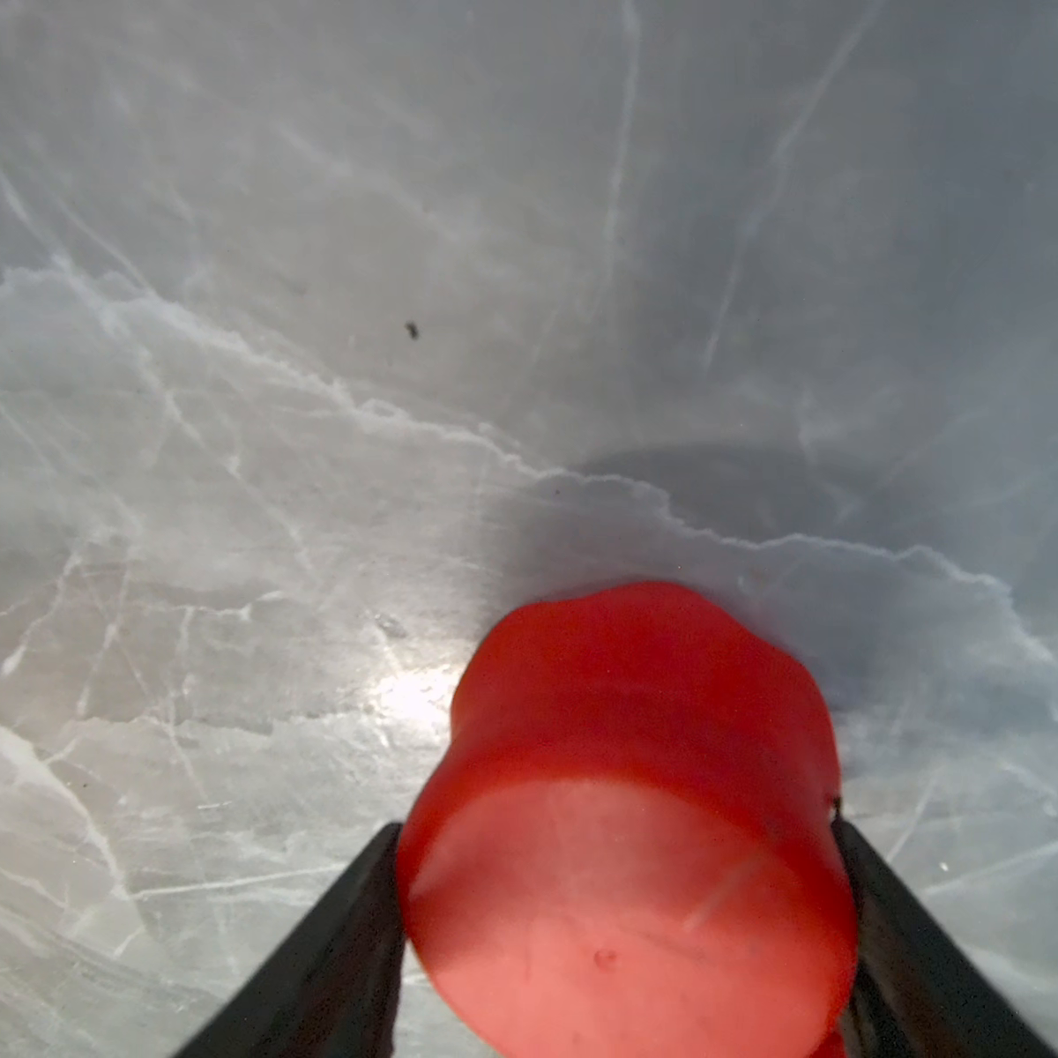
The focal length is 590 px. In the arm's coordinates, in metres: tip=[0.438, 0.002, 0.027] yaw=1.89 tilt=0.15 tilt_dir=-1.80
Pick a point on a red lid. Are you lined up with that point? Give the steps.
Red lid: at (641, 823)
Spot straight below the gripper: (621, 854)
Gap right in the picture ≈ 0.004 m
Gap up in the picture ≈ 0.023 m
Picture right, in the arm's axes = (cos(yaw), sin(yaw)) = (cos(1.89), sin(1.89)) = (-0.314, 0.949)
Picture up, in the arm's axes = (-sin(yaw), cos(yaw)) = (-0.949, -0.314)
Move = gap right × picture right + gap up × picture up = 0.004 × (-0.314, 0.949) + 0.023 × (-0.949, -0.314) = (-0.023, -0.003) m
Goal = tip + move = (0.438, 0.002) + (-0.023, -0.003) = (0.415, -0.001) m
Distance to move = √((-0.023)² + (-0.003)²) = 0.023 m
Lined up (within 0.02 m)? 0.023 ≥ 0.02, so no
